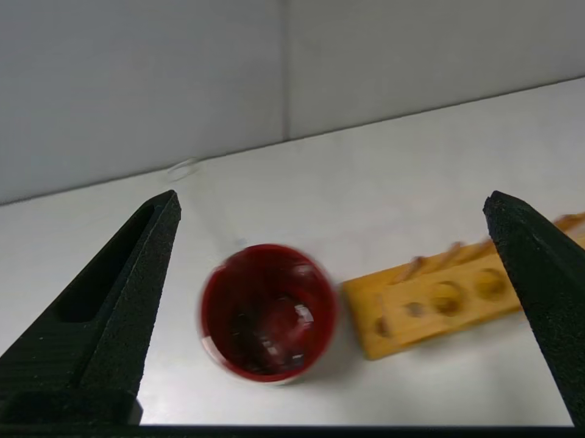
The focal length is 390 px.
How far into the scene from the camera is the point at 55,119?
30.1 centimetres

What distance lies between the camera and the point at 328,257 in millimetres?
344

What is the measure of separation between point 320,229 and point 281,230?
0.035m

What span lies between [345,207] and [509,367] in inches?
7.30

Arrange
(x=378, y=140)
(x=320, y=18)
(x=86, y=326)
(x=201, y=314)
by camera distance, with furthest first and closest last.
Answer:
1. (x=378, y=140)
2. (x=320, y=18)
3. (x=201, y=314)
4. (x=86, y=326)

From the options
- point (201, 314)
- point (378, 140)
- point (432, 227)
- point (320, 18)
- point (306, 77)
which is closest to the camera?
point (201, 314)

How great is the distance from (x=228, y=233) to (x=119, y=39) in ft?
0.566

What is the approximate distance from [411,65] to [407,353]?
248 millimetres

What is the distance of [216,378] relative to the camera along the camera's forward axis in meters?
0.302

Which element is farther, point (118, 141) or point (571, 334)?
point (118, 141)

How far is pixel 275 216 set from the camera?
361 mm

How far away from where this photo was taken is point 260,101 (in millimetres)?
340

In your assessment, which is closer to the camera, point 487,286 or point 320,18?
point 487,286

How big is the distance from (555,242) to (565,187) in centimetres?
35.2

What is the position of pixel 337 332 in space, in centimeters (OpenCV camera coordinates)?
(3.6, 9.1, 31.6)

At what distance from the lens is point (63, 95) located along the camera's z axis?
284 mm

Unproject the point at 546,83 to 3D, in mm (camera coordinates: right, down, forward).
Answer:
(288, -153, 433)

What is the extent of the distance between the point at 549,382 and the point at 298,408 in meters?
0.195

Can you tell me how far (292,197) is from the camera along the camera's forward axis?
0.370 m

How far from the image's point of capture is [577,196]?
371 millimetres

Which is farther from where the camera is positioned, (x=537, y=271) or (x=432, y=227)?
(x=432, y=227)

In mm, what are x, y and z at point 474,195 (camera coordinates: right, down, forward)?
(174, -22, 371)

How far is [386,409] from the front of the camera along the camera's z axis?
291 mm
